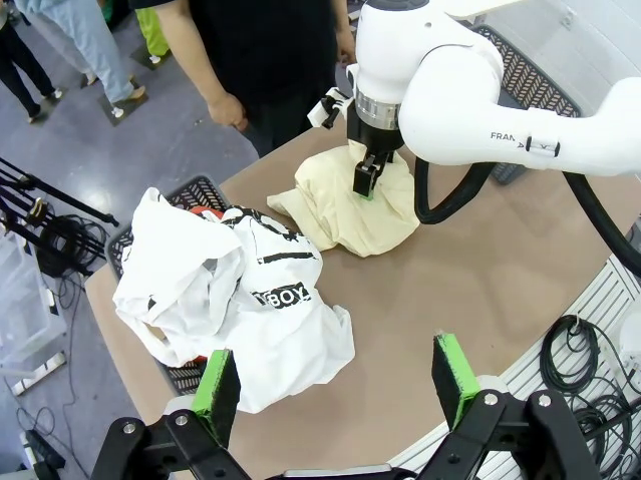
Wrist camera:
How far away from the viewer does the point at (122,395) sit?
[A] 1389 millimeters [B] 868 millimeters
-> A
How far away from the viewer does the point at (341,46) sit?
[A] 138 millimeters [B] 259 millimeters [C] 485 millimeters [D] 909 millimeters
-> D
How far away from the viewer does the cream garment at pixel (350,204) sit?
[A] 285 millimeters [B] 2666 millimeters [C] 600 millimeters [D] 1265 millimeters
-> C
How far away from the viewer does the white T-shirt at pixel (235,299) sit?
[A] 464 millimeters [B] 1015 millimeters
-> A
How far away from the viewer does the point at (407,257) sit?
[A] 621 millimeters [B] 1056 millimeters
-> A
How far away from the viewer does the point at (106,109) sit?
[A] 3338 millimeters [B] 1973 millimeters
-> B
